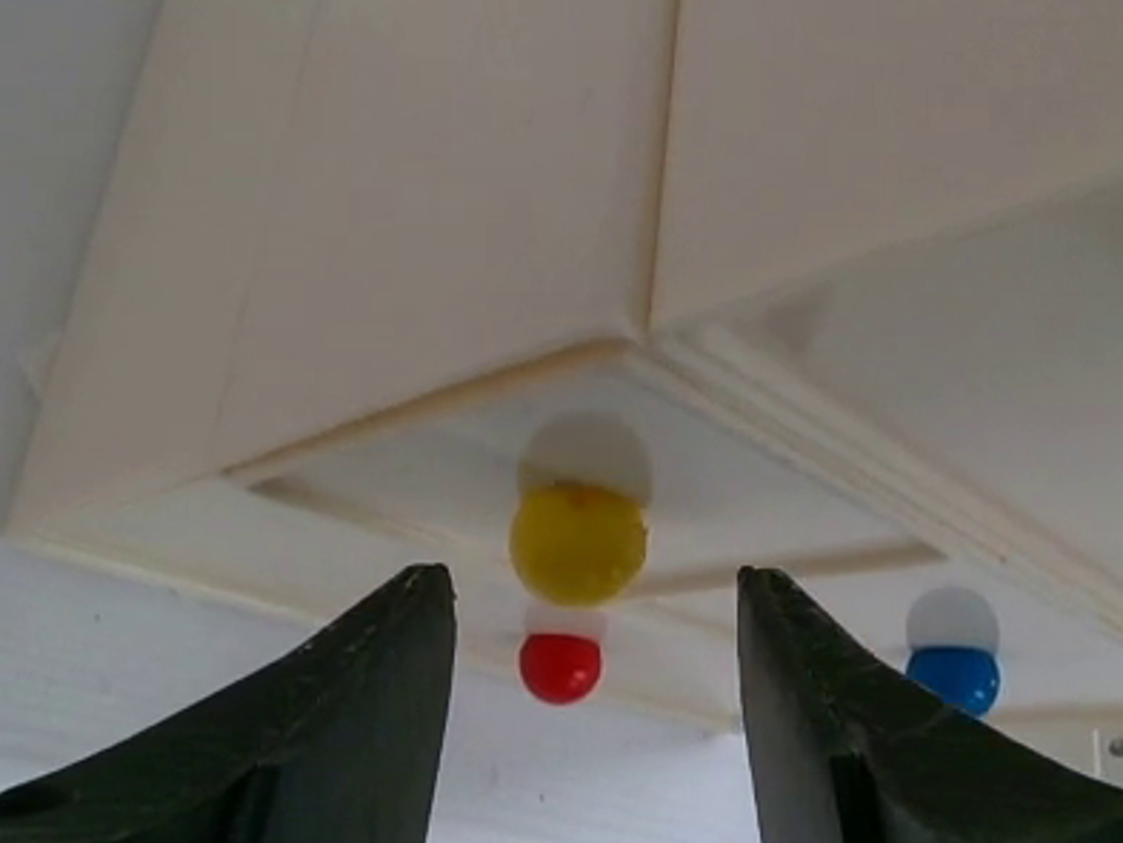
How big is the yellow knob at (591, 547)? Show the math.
Real size ~ 1.8 cm
Opposite edges: (509, 540), (643, 553)
Size in pixels = sqrt((643 - 509)**2 + (553 - 540)**2) = 135 px
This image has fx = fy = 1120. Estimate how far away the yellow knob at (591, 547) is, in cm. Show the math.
Depth = focal length * real size / size in pixels = 1120 * 1.8 / 135 = 14.9 cm
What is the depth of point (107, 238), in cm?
22.4
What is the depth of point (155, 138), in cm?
22.2
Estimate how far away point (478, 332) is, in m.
0.119
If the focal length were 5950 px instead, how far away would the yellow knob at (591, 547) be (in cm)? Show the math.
Depth = focal length * real size / size in pixels = 5950 * 1.8 / 135 = 79.3 cm
